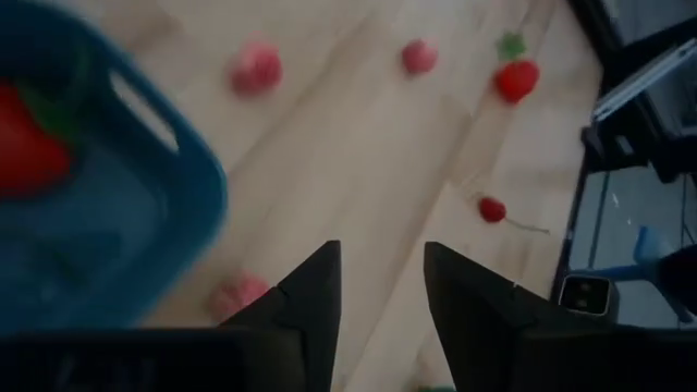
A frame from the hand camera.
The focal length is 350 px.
If the camera swivels sideways, in which direction, left or right, is the red fruit at (516, 77) lost before it is ever centred? left
If the robot turns its camera a little to the left, does the red fruit at (516, 77) move toward the middle of the view? no
